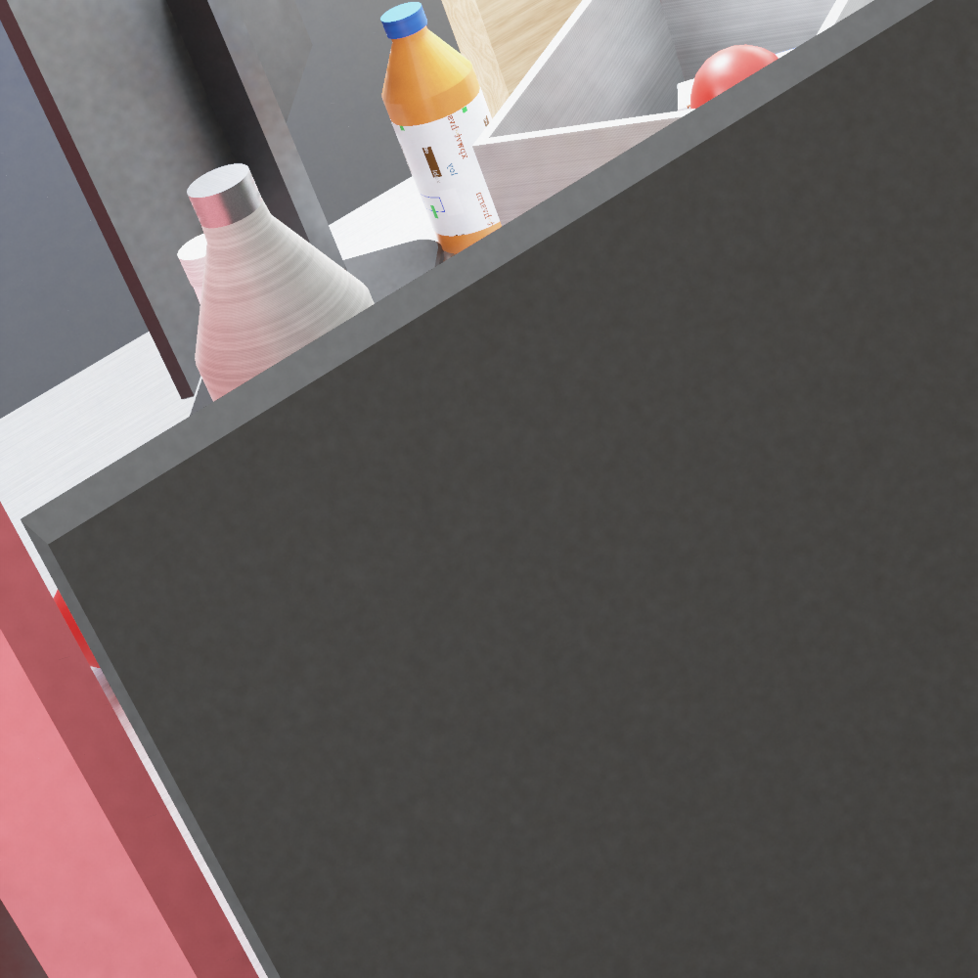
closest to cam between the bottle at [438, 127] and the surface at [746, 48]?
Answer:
the surface at [746, 48]
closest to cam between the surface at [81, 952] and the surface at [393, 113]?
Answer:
the surface at [81, 952]
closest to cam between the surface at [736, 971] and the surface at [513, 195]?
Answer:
the surface at [736, 971]
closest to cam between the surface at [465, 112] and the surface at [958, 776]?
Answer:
the surface at [958, 776]
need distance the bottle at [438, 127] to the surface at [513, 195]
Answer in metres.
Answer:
approx. 0.24m
